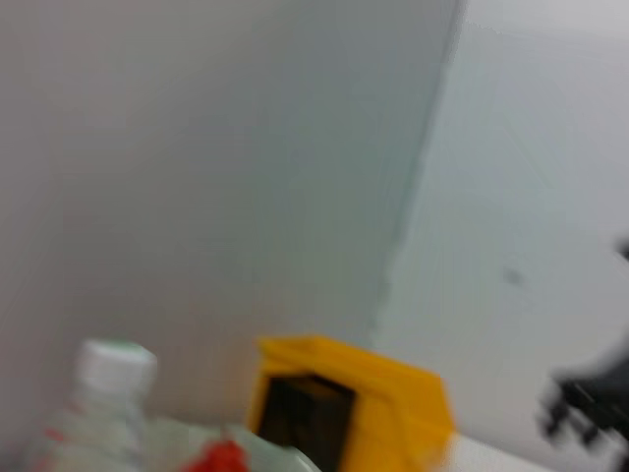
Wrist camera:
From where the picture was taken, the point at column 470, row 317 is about 95.3 centimeters away.
